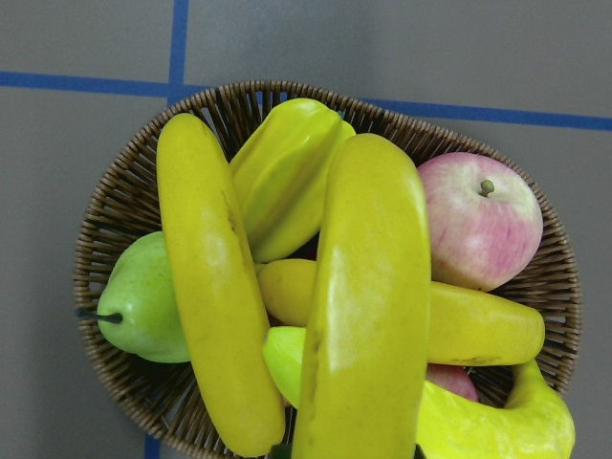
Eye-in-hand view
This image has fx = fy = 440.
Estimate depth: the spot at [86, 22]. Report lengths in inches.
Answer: Around 11.9in
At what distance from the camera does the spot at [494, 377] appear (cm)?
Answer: Around 28.9cm
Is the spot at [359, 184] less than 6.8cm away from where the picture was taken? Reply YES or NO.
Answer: NO
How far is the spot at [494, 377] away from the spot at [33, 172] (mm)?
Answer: Around 335mm
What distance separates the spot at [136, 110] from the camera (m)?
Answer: Around 0.303m
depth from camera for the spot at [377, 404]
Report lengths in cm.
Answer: Around 11.7cm
